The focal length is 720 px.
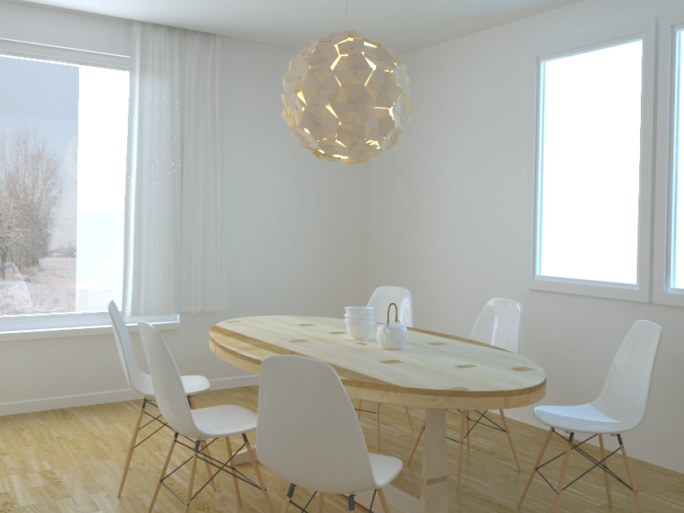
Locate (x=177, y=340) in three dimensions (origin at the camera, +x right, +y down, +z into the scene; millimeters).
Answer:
(-1224, 627, 5446)

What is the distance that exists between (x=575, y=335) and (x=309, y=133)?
2.21 m

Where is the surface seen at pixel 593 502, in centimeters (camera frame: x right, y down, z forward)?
(120, 117, 344)

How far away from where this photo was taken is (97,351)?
514 centimetres

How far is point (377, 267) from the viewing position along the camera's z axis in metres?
6.22

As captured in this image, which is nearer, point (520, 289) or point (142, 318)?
point (520, 289)

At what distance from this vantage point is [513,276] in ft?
16.0

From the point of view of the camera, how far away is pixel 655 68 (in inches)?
153

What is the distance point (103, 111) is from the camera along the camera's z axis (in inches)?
203

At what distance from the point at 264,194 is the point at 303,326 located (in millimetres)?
1977

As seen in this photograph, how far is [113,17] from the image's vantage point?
5056 millimetres

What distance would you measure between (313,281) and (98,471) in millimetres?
2623

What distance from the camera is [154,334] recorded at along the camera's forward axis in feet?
9.20

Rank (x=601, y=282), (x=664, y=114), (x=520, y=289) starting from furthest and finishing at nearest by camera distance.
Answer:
(x=520, y=289)
(x=601, y=282)
(x=664, y=114)

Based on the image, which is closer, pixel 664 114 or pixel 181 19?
pixel 664 114

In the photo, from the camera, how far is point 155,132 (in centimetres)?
519

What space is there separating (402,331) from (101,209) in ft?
9.21

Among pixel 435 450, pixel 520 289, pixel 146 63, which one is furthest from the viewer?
pixel 146 63

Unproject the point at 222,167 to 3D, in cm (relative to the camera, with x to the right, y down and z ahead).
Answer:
(-91, -68, 549)

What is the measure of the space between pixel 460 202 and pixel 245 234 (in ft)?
5.57

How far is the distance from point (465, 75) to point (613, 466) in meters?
2.86

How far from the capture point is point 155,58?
17.0 ft

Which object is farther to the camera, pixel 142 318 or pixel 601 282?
pixel 142 318
